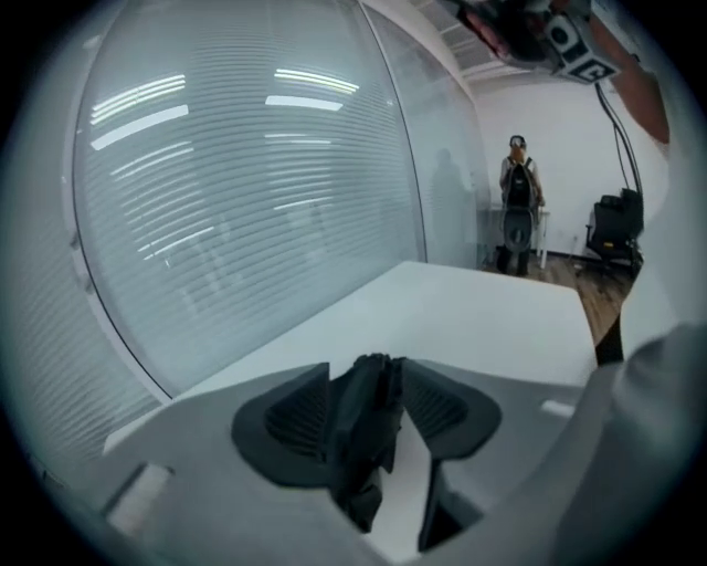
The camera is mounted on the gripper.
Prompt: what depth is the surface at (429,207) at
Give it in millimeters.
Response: 874 millimeters

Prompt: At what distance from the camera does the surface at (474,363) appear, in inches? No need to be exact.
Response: 10 inches

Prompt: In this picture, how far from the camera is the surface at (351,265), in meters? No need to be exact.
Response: 0.59 meters

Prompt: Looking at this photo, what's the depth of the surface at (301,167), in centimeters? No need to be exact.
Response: 40 centimeters

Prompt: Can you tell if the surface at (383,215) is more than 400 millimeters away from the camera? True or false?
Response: True

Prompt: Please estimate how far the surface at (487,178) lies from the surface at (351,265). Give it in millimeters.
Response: 2700 millimeters

